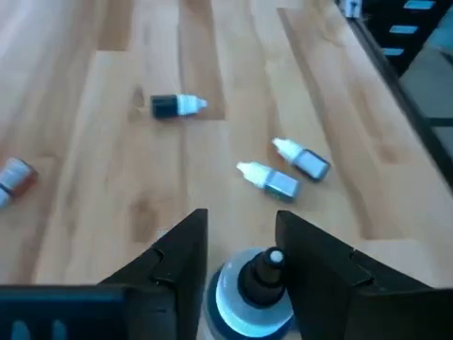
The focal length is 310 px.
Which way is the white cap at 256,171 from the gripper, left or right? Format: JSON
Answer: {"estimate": "right"}
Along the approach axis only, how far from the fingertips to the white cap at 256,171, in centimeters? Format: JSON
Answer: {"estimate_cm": 13.4}
